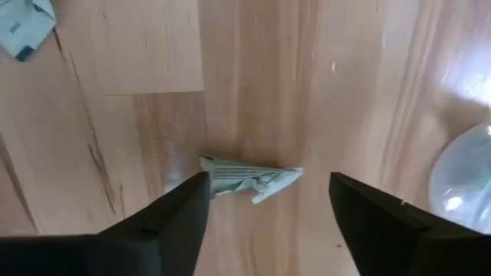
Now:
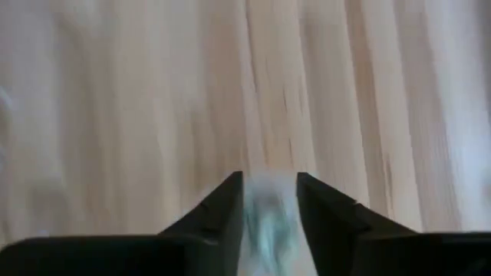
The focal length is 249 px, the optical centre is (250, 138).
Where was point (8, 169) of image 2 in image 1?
[89, 44]
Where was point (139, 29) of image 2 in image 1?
out of view
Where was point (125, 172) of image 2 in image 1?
[316, 71]
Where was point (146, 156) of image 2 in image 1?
[355, 45]
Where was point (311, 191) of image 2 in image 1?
on the gripper
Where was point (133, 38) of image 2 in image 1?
out of view
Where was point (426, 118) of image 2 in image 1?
out of view
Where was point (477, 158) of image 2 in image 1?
out of view
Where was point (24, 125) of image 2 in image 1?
out of view
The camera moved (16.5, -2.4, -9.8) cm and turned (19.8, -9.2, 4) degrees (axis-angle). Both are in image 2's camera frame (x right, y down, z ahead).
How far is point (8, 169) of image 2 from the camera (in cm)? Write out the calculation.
In image 1: (89, 44)
Lens distortion: small
With the camera's turn undone = (89, 44) rotated by (-19.8, 9.2, -4) degrees = (145, 146)
Parallax in x = 145 - 8 = 137 px
Pixels from centre = 145 - 250 = -105 px
Depth = (focal length × move right - pixels from centre × move ahead) / parallax = (249 × 16.5 - (-105) × (-9.8)) / 137 = (4108.5 - 1029) / 137 = 3079.5 / 137 = 22.5 cm
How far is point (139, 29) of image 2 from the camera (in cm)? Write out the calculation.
In image 1: out of view, so can't triangulate
Depth by eye ≈ 22.5 cm
